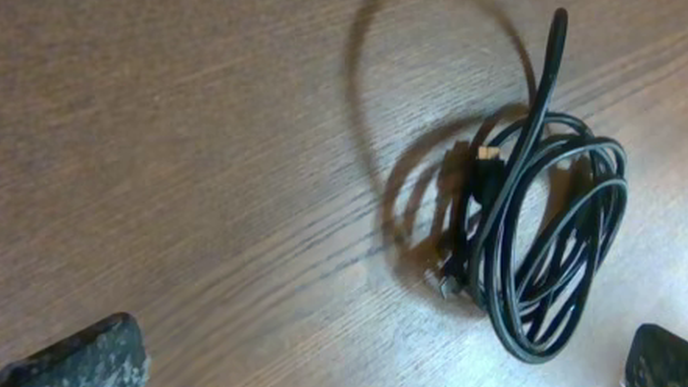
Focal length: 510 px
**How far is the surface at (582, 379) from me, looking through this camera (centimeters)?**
~34.9 cm.

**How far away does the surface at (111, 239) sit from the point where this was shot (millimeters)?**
~175 mm.

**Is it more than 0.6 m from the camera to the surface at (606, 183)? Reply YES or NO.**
NO.

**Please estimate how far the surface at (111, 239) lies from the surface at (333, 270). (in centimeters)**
~8.7 cm.

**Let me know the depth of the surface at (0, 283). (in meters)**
~0.162 m.

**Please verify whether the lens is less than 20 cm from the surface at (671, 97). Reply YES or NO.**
NO.

